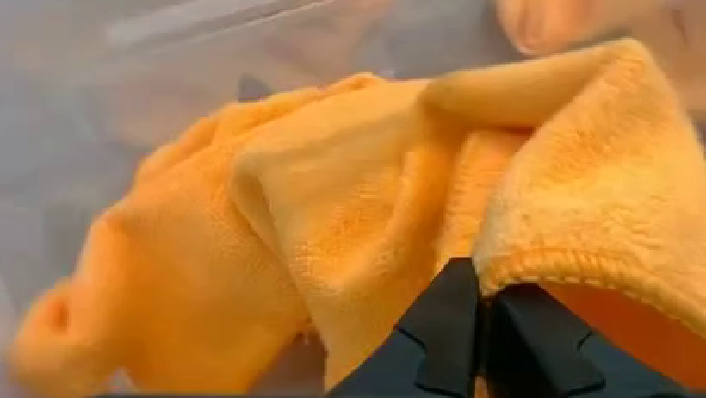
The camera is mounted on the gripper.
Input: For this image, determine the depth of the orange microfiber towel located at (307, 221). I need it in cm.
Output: 17.9 cm, roughly.
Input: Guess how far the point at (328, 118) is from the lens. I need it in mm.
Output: The camera is 195 mm from the point at (328, 118).
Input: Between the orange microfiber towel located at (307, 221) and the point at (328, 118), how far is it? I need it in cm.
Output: Around 3.9 cm.
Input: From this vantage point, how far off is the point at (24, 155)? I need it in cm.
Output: About 25.0 cm.
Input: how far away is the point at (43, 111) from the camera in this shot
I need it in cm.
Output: 25.2 cm from the camera.
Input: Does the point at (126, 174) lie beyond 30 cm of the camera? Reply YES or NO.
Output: NO
